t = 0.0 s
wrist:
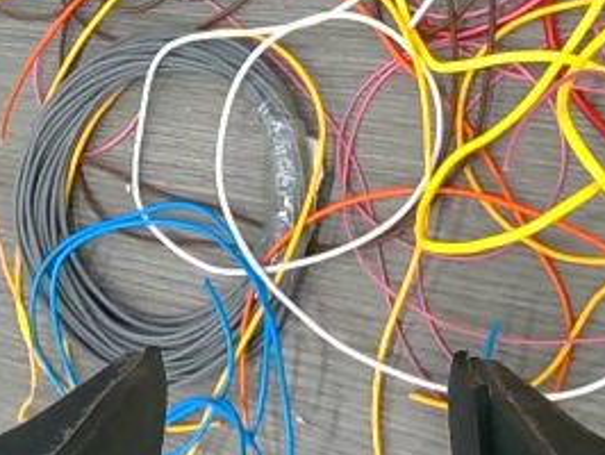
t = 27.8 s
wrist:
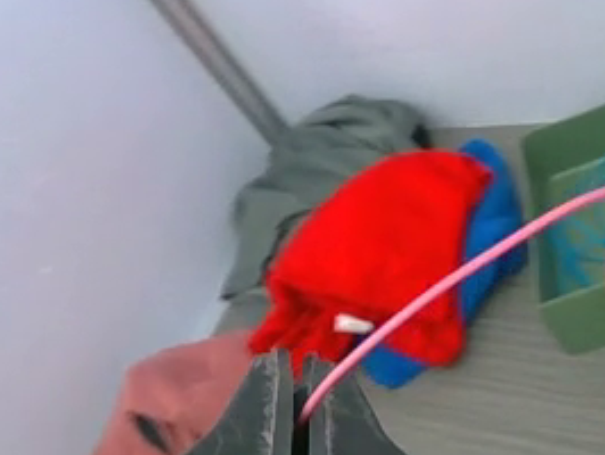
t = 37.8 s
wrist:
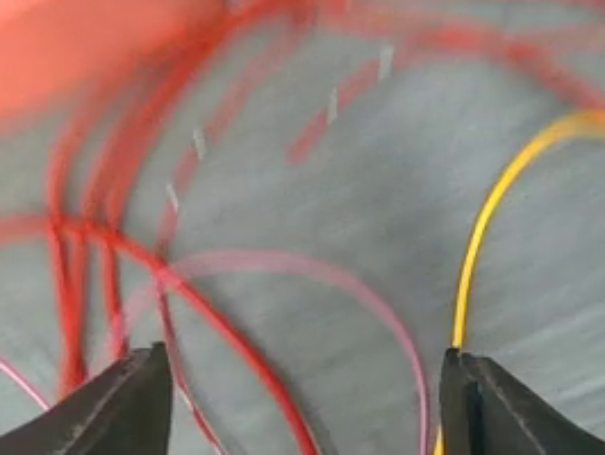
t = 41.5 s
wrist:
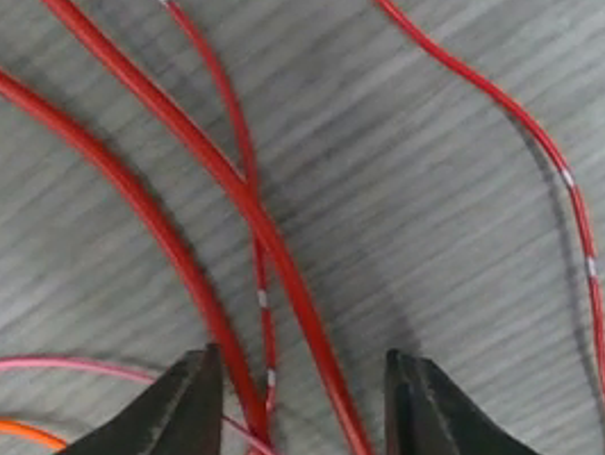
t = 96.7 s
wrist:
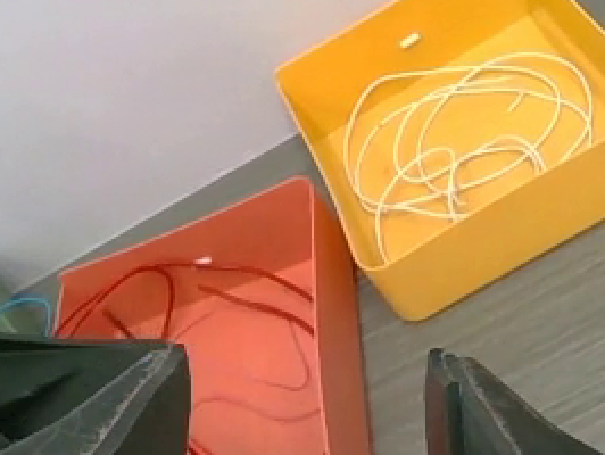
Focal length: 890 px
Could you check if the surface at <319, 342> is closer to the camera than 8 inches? No.
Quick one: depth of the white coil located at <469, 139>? 22.4 inches.
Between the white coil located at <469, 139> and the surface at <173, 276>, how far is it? 8.2 inches.
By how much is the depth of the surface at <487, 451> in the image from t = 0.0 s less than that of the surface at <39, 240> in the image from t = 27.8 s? 28.6 inches.
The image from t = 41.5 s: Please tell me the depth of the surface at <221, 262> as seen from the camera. 5.9 inches.
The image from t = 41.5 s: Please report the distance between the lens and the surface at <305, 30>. 5.4 inches.
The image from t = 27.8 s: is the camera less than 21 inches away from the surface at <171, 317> No.
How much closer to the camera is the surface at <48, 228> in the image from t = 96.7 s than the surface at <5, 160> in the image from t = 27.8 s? 6.0 inches.
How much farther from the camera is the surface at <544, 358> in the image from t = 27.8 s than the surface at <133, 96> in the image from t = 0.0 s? 14.1 inches.
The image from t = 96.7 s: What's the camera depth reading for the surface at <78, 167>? 25.3 inches.
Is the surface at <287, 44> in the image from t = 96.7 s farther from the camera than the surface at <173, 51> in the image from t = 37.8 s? Yes.
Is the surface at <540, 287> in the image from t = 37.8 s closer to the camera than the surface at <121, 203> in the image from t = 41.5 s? No.
